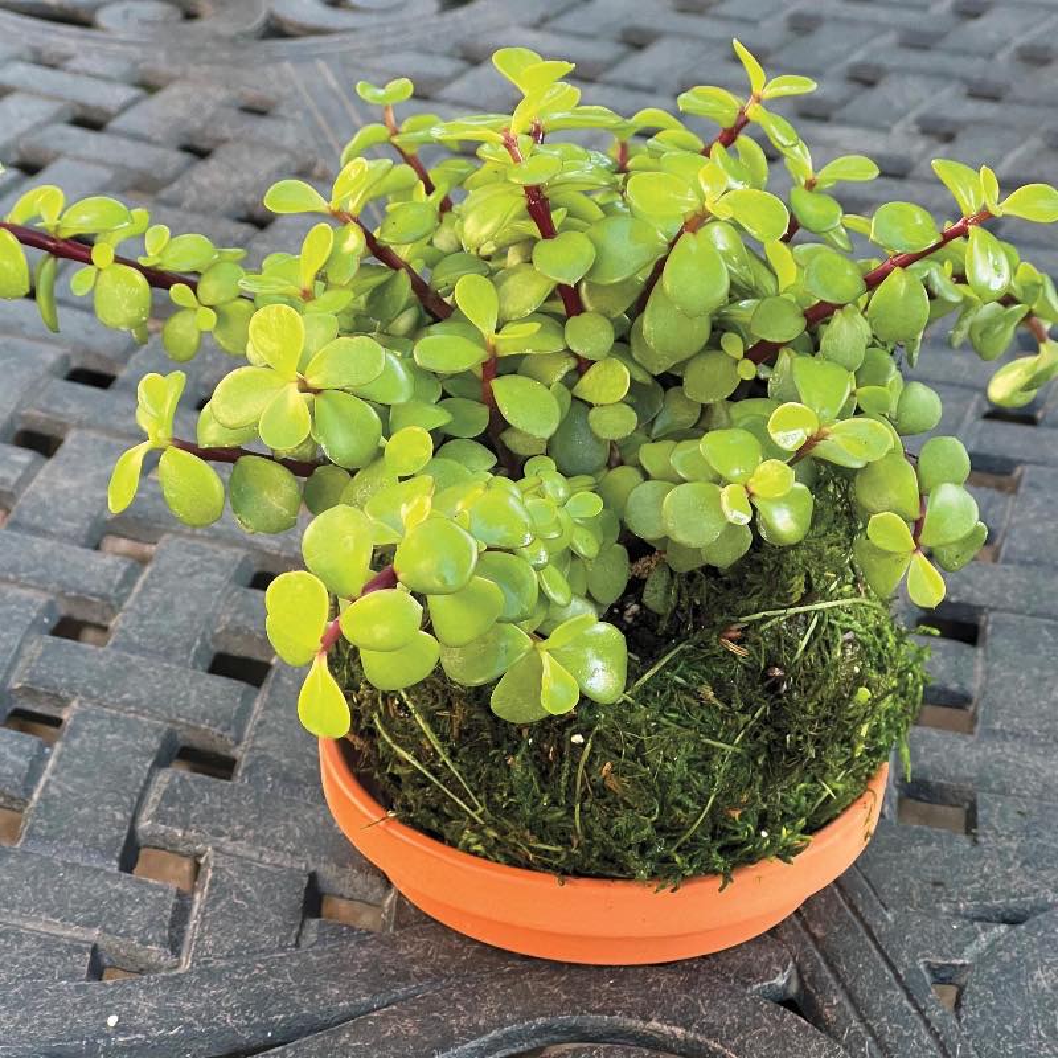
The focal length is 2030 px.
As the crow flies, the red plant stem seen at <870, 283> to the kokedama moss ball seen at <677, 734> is 8.2cm.
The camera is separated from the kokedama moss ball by 34.2cm.
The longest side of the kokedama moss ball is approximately 9.6cm.
